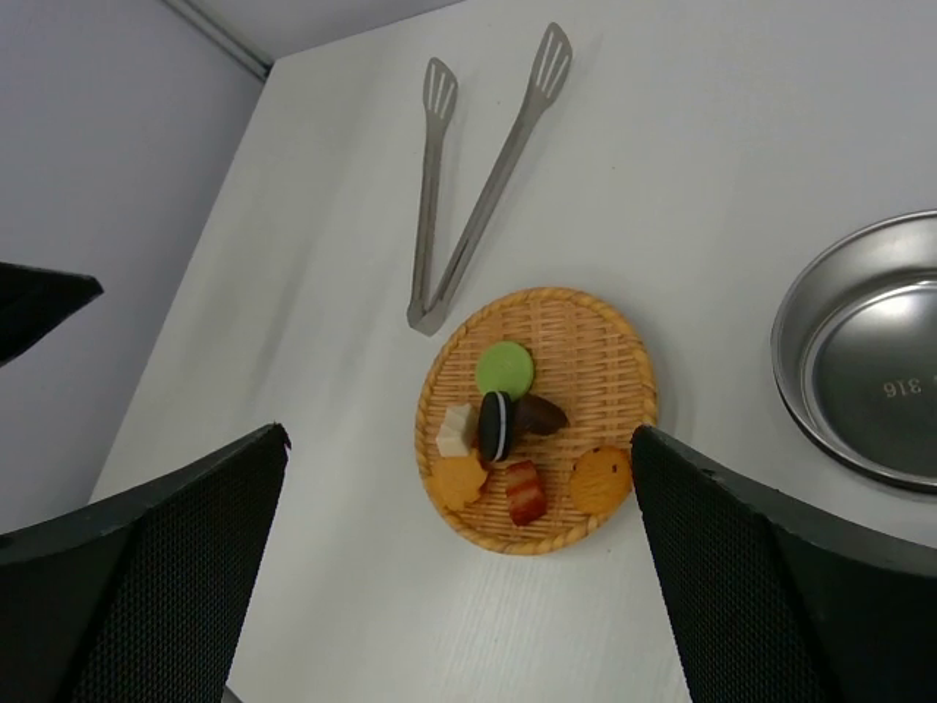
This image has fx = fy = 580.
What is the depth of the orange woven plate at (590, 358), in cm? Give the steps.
Physical span ≈ 17.5 cm
Edges: (472, 540), (590, 296)
Span in pixels = √((590 - 472)² + (540 - 296)²) = 271 px
Distance = focal length × physical span / span in pixels = 580 × 17.5 / 271 = 37.5 cm
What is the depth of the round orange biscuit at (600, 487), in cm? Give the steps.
Physical span ≈ 3.9 cm
Edges: (600, 447), (600, 513)
Span in pixels = 513 - 447 = 66 px
Distance = focal length × physical span / span in pixels = 580 × 3.9 / 66 = 34.3 cm
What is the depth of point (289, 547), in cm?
49.2
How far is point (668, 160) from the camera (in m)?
0.400
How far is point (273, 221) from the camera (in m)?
0.683
